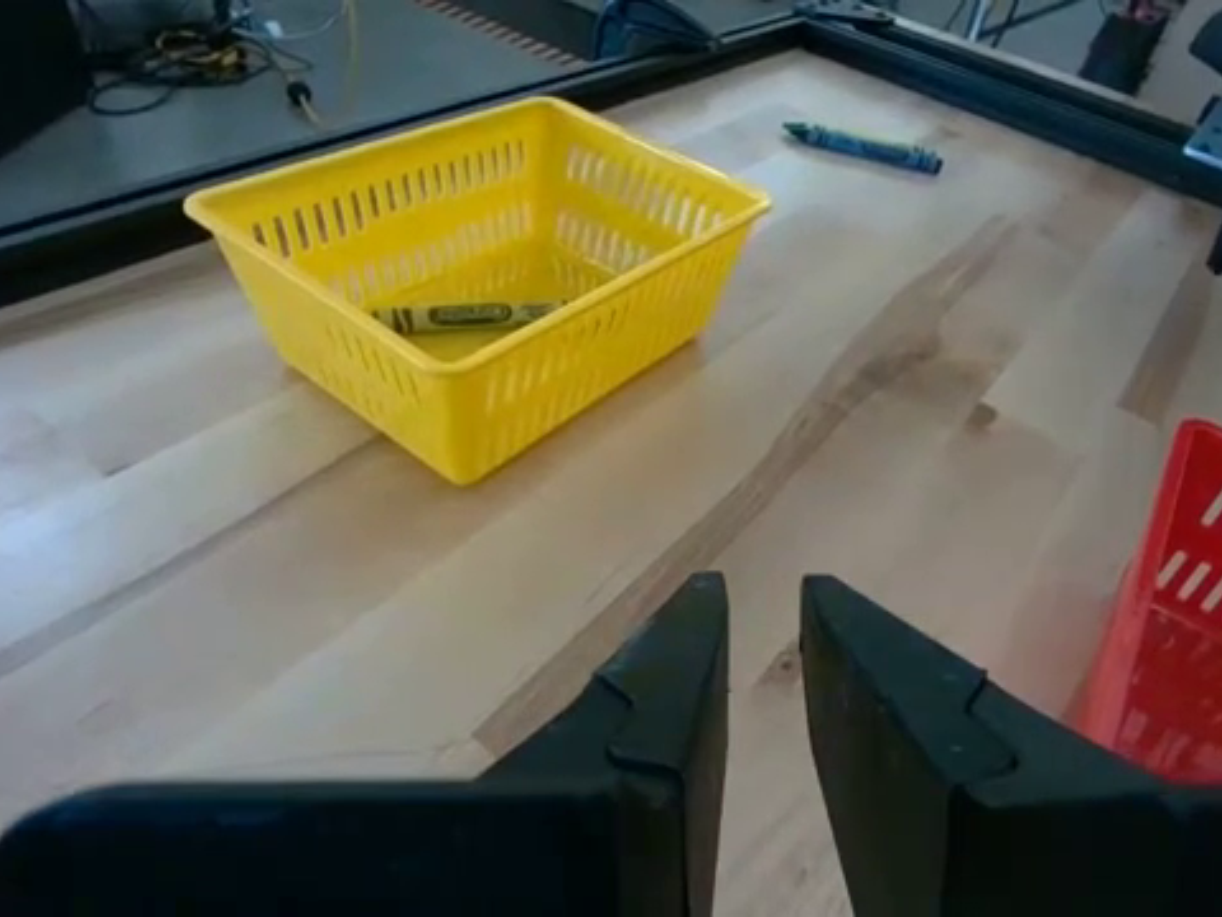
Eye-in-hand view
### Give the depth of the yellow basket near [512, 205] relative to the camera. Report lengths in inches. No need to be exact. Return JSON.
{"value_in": 13}

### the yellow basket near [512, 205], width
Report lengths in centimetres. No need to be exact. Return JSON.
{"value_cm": 15}

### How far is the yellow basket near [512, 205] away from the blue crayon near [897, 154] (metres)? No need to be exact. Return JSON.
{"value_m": 0.25}

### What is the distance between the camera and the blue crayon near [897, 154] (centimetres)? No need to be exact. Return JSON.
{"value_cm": 48}

